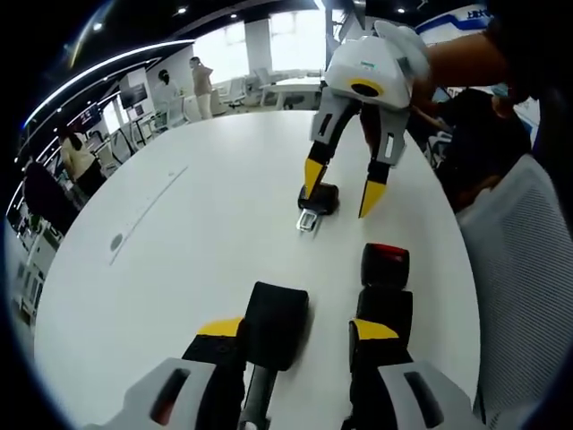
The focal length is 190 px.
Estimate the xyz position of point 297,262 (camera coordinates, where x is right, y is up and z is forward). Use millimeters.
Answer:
(4, -38, 211)

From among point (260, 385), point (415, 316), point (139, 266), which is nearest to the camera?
point (260, 385)

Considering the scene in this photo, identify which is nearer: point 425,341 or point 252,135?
point 425,341

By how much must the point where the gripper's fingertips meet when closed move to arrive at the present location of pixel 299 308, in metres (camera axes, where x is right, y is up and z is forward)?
(0.001, -0.009, 0.035)

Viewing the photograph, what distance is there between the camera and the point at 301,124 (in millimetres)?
512

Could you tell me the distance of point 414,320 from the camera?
0.509 feet

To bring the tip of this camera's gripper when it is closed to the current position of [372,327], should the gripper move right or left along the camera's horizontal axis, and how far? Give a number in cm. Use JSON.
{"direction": "right", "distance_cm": 3.9}

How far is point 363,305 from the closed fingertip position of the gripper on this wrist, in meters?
0.063

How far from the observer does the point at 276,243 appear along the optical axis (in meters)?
0.230

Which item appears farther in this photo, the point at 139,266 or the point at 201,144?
the point at 201,144

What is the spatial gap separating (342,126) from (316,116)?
0.032m

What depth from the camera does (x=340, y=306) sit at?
175 millimetres

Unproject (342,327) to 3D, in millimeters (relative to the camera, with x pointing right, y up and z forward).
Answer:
(46, -94, 161)

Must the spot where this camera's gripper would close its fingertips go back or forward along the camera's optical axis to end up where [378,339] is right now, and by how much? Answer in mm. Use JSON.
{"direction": "back", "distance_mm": 40}

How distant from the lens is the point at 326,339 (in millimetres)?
155

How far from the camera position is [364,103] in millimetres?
175

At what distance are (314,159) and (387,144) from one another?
8.2 cm

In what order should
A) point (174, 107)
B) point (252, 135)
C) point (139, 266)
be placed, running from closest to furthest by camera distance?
point (139, 266) → point (252, 135) → point (174, 107)

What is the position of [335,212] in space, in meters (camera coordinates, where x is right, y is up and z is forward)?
(0.056, 0.022, 0.257)

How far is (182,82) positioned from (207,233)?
11.606 ft

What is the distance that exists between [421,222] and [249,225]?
0.813 feet

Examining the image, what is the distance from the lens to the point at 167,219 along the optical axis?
0.271 m

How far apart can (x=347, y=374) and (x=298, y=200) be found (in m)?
0.214

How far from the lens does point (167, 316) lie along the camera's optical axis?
168 mm

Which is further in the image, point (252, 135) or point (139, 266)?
point (252, 135)

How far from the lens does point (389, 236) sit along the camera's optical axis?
22.5 centimetres

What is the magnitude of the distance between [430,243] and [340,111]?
204mm
